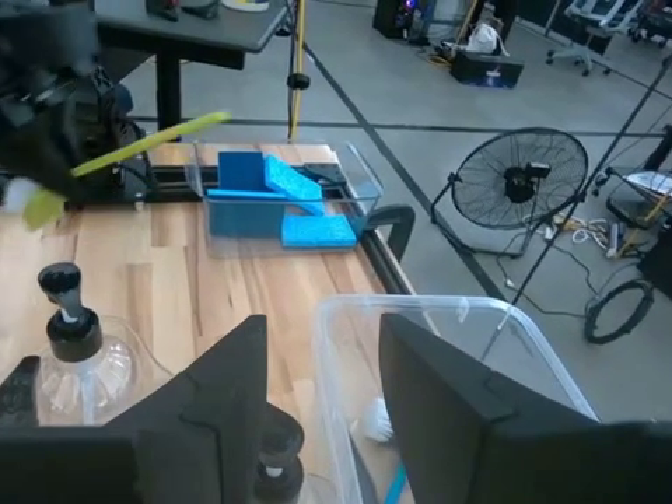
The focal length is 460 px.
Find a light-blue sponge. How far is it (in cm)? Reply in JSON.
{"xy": [283, 179], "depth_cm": 64.7}
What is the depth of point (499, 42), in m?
4.121
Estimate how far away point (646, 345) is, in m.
1.787
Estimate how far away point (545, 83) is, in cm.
424.9
